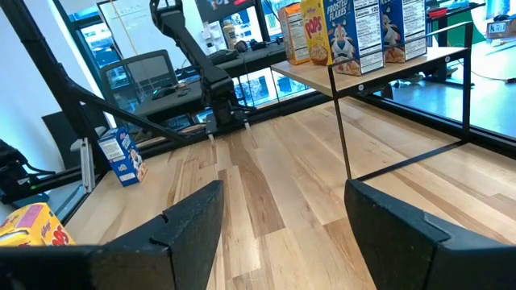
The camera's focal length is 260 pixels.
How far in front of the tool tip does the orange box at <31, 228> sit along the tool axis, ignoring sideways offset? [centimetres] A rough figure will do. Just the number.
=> 13
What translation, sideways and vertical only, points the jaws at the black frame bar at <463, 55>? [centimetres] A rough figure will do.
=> 26 to the right / 5 up
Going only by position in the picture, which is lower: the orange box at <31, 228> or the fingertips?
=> the orange box at <31, 228>
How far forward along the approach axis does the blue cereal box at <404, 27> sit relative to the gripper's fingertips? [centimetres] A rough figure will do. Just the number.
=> 29
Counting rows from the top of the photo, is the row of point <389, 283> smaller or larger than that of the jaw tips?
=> larger
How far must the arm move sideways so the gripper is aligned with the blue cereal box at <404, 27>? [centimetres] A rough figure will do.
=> 18 to the right
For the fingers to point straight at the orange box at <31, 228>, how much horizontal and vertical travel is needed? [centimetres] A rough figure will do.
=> 26 to the left / 12 down
